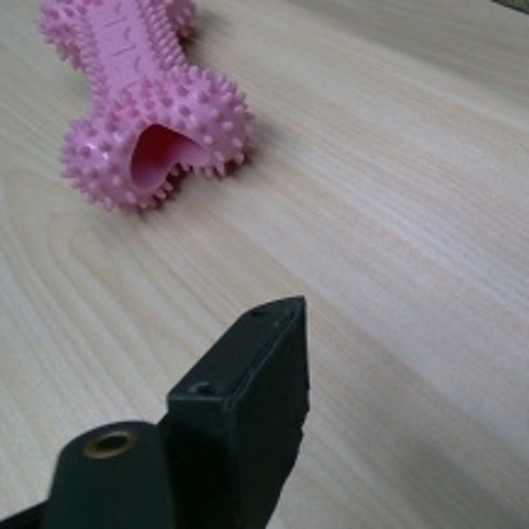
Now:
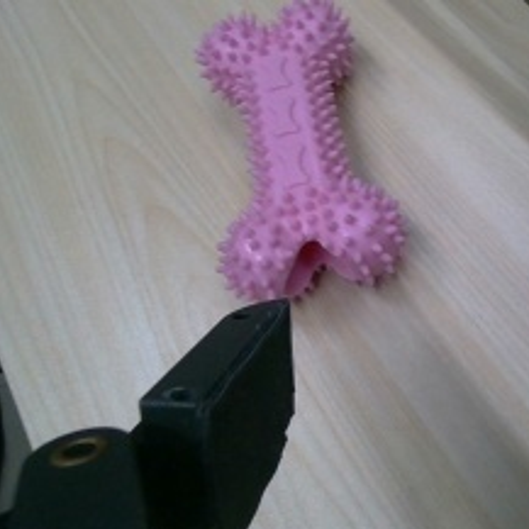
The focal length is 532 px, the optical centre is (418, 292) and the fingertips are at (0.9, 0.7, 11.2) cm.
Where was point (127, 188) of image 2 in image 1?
out of view
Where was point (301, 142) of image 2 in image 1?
[136, 55]
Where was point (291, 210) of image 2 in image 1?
[127, 101]
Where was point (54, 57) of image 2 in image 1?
out of view
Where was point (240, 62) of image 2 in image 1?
[76, 14]
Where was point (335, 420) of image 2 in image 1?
[204, 296]
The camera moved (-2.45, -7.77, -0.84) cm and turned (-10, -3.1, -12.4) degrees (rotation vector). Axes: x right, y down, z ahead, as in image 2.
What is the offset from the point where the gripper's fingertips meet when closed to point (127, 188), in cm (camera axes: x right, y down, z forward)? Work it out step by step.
Match in image 1: out of view, so can't triangulate
Estimated depth: about 20.5 cm
Right of the camera = (x - centre x) * depth / focal length = (127 - 418) * 20.5 / 532 = -11.2 cm
Down from the camera = (y - centre y) * depth / focal length = (188 - 292) * 20.5 / 532 = -4.0 cm
From the fingertips = (right, down, depth) - fingertips = (-11.2, -4.0, 20.5) - (0.9, 0.7, 11.2) = (-12.1, -4.7, 9.3) cm
Between the fingers? no
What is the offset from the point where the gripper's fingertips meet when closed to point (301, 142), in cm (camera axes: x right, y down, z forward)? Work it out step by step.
Match in image 1: (136, 55)
Lens distortion: small
With the camera's turn undone = (136, 55) rotated by (10, 3.1, 12.4) degrees = (215, -118)
Parallax in y = -118 - 142 = -260 px
Pixels from centre = -118 - 292 = -410 px
Depth = (focal length * move down - pixels from centre * move ahead) / parallax = (532 * (-7.77) - (-410) * (-0.84)) / (-260) = (-4133.64 - 344.4) / (-260) = -4478.04 / (-260) = 17.2 cm
Right of the camera = (x - centre x) * depth / focal length = (301 - 418) * 17.2 / 532 = -3.8 cm
Down from the camera = (y - centre y) * depth / focal length = (142 - 292) * 17.2 / 532 = -4.8 cm
From the fingertips = (right, down, depth) - fingertips = (-3.8, -4.8, 17.2) - (0.9, 0.7, 11.2) = (-4.7, -5.5, 6.0) cm
Between the fingers? no
